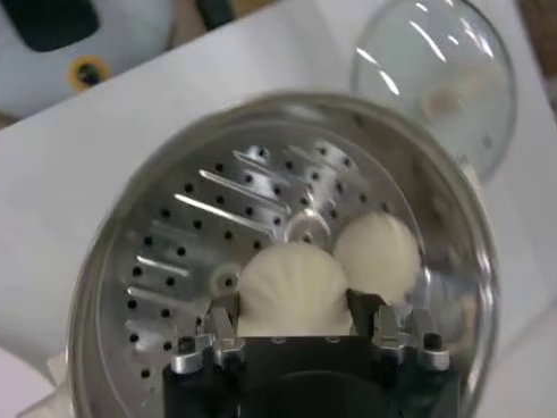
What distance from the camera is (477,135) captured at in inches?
22.18

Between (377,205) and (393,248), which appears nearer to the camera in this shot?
(393,248)

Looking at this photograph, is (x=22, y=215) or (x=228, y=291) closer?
(x=228, y=291)

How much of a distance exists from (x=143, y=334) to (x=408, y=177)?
0.242 metres

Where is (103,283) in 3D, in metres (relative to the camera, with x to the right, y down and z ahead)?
(-0.118, 0.050, 0.252)

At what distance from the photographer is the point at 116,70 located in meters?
0.873

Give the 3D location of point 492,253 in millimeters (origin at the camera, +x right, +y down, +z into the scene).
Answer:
(164, 34, 283)

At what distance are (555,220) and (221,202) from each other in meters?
0.610

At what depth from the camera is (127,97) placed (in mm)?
405

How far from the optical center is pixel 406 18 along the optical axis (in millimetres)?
527

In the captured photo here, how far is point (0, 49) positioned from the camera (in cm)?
80.1

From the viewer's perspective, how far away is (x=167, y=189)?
0.889 feet

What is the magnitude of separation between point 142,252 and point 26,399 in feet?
0.758

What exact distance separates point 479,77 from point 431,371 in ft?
1.752

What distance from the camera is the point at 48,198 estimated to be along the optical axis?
1.240 feet

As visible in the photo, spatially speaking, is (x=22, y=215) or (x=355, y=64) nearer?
(x=22, y=215)

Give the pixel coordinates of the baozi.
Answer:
(294,287)

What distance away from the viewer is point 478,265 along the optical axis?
28.9cm
